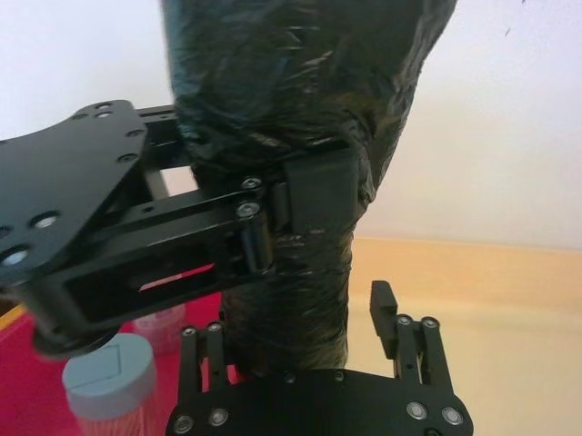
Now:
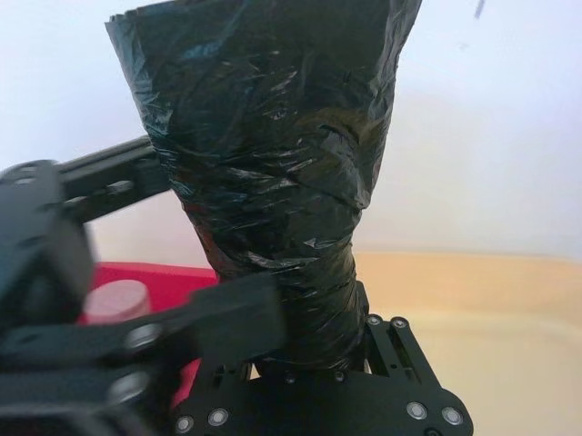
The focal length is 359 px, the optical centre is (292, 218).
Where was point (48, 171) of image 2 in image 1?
[123, 108]
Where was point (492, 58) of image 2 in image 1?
[537, 42]
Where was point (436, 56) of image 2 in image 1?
[478, 40]
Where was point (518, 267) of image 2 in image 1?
[552, 260]
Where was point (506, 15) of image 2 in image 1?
out of view
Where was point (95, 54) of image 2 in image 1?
[134, 32]
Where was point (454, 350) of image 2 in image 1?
[483, 340]
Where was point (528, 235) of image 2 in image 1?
[563, 228]
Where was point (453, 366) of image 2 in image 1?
[483, 356]
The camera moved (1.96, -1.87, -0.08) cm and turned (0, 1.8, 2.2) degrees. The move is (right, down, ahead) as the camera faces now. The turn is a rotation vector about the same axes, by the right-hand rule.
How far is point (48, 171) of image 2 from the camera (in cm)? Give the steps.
In image 1: (123, 108)
Lens distortion: small
Corrected for the turn = (123, 108) rotated by (0, -1.8, -2.2) degrees = (105, 113)
Shift in y = 113 - 171 = -58 px
Pixels from centre = 113 - 218 = -105 px
Depth = (focal length · move down - pixels from centre · move ahead) / shift = (359 · (-1.87) - (-105) · (-0.08)) / (-58) = (-671.33 - 8.4) / (-58) = -679.73 / (-58) = 11.7 cm
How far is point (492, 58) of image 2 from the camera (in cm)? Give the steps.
In image 1: (537, 42)
Lens distortion: small
Corrected for the turn = (537, 42) rotated by (0, -1.8, -2.2) degrees = (514, 37)
Shift in x = 514 - 492 = 22 px
Pixels from centre = 514 - 292 = 222 px
Depth = (focal length · move right - pixels from centre · move ahead) / shift = (359 · 1.96 - 222 · (-0.08)) / 22 = (703.64 - (-17.76)) / 22 = 721.4 / 22 = 32.8 cm
